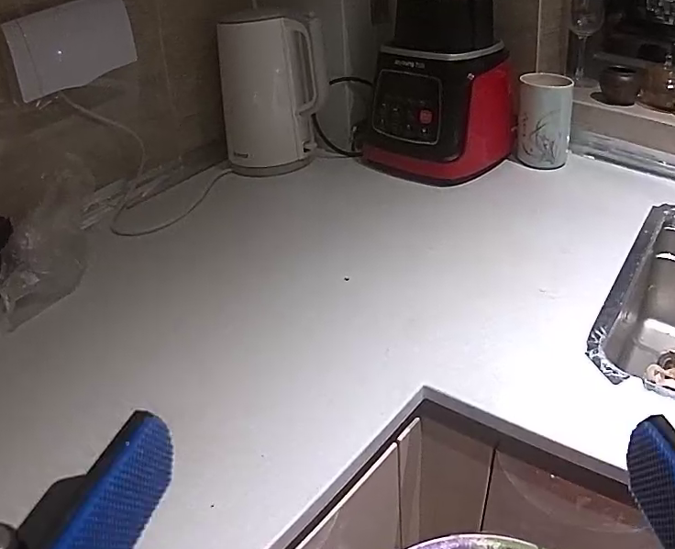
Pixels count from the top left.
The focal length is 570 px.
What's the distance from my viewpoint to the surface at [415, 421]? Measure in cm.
52.2 cm
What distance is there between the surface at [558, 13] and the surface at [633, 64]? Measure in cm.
17.4 cm
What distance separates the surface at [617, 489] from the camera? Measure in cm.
40.4 cm
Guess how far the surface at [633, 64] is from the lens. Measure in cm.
88.3 cm
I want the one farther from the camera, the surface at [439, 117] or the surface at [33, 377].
The surface at [439, 117]
